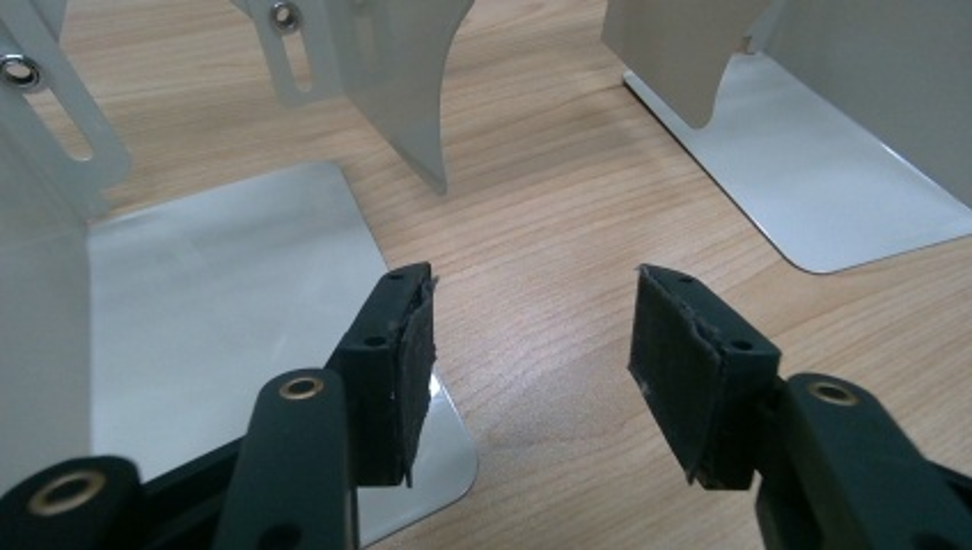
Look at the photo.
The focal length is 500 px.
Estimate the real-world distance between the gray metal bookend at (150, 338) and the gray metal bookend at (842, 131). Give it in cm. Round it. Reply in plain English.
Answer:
Estimated: 28 centimetres.
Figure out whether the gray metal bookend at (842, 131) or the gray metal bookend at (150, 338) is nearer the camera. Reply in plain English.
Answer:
The gray metal bookend at (150, 338), by the look of it.
